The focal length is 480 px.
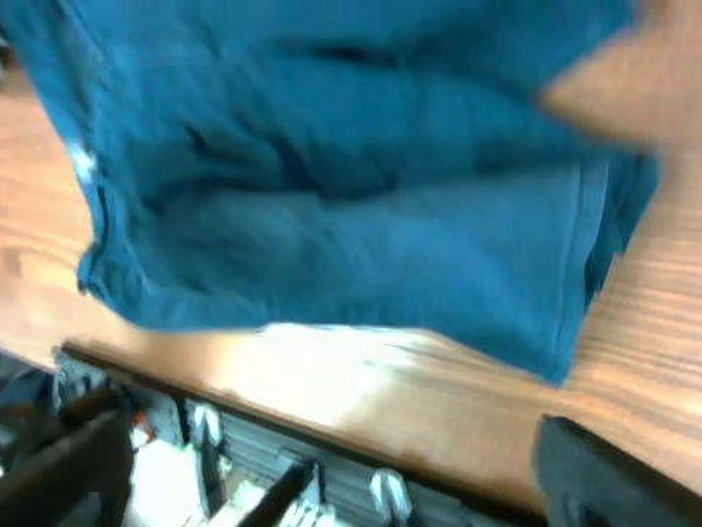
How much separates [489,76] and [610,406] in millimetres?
220

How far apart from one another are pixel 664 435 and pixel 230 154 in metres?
0.357

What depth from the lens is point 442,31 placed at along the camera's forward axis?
11.01 inches

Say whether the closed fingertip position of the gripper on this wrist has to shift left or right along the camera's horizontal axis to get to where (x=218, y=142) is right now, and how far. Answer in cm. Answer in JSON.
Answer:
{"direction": "left", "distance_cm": 10.4}

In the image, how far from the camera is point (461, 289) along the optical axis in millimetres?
306

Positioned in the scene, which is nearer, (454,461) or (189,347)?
(454,461)

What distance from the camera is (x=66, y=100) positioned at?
44.6 cm

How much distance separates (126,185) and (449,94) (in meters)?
0.307

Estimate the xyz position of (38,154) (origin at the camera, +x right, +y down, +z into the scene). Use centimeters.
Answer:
(-35.4, -12.4, 52.8)

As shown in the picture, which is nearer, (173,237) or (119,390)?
(173,237)

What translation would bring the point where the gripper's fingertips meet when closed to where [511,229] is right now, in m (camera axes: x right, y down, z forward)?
(0.094, -0.054, 0.181)

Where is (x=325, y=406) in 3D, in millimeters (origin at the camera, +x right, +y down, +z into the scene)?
(-23, 128, 425)

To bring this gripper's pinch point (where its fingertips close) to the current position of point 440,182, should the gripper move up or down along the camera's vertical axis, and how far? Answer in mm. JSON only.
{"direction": "up", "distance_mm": 85}

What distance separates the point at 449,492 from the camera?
0.375 m

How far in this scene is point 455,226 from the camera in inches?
11.41

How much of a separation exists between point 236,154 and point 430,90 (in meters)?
0.162

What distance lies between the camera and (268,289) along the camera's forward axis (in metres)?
0.381

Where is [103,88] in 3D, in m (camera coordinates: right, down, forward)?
(-0.220, -0.155, 0.415)

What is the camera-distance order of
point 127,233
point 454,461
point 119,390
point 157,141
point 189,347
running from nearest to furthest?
point 454,461 → point 157,141 → point 127,233 → point 189,347 → point 119,390

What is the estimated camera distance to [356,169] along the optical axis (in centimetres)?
33.2

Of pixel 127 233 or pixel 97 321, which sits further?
pixel 97 321

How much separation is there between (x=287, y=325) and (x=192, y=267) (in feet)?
0.318

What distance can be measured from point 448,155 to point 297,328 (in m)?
0.200

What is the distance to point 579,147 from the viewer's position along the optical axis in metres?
0.266

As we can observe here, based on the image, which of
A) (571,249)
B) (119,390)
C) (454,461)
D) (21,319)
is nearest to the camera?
(571,249)

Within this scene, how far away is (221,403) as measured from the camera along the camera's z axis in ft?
1.626

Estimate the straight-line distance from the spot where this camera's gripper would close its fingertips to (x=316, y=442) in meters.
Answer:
0.363
